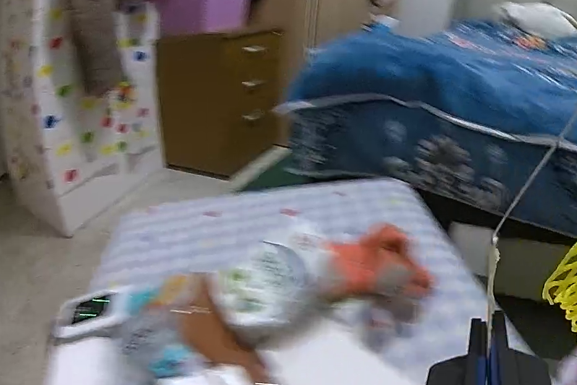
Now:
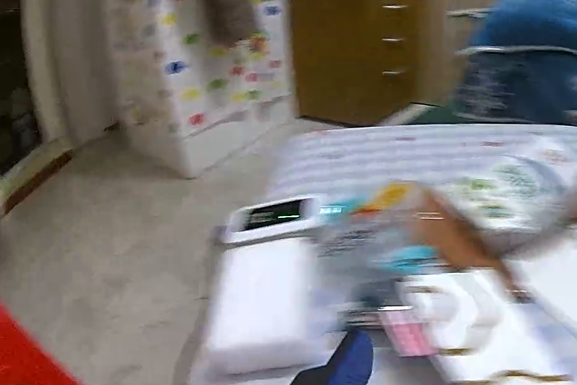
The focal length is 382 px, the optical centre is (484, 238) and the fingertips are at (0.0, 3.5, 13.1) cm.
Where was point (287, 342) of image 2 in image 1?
out of view
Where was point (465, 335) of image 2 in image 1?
out of view
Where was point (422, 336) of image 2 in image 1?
out of view
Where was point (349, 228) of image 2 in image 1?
[140, 324]
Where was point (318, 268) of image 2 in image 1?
[121, 362]
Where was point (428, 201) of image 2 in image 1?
[201, 293]
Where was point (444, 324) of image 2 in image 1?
out of view
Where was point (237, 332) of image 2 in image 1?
out of view
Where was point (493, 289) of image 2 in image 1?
out of view
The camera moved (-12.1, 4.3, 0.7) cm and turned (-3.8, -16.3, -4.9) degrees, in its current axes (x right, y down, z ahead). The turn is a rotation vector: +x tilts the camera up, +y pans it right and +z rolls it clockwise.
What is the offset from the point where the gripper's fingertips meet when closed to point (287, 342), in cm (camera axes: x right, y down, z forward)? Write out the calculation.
In image 1: out of view, so can't triangulate
Depth by eye ≈ 20.0 cm
Right of the camera ≈ -11.7 cm
Down from the camera ≈ 6.2 cm
From the fingertips = (right, down, depth) − fingertips = (-11.7, 6.2, 20.0) − (0.0, 3.5, 13.1) = (-11.7, 2.7, 6.9) cm
Between the fingers? no
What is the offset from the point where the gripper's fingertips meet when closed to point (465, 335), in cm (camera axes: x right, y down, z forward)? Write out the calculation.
In image 1: out of view, so can't triangulate
Depth by eye ≈ 21.5 cm
Right of the camera = (x − centre x) × depth ÷ focal length = (465 − 484) × 21.5 ÷ 382 = -1.1 cm
Down from the camera = (y − centre y) × depth ÷ focal length = (335 − 238) × 21.5 ÷ 382 = 5.5 cm
From the fingertips = (right, down, depth) − fingertips = (-1.1, 5.5, 21.5) − (0.0, 3.5, 13.1) = (-1.1, 2.0, 8.4) cm
Between the fingers? no
